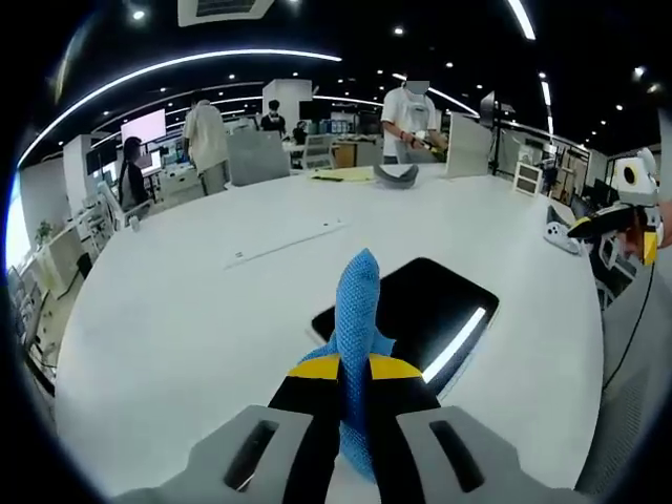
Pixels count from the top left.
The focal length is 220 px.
Q1. Depth order question: does point [352, 200] come after point [235, 256] going away from the camera? Write 1 for yes and 0 for no.
A1. 1

Q2. How much distance separates the camera from point [495, 214]?
A2. 59.9 centimeters

Q3. Range to point [177, 159]?
A3. 428.6 centimeters

Q4. From where the camera stands, is point [483, 103] or point [179, 300] closer?
A4. point [179, 300]

Q5. Distance of point [177, 159] relative to point [518, 363]?
A5. 694.9 centimeters

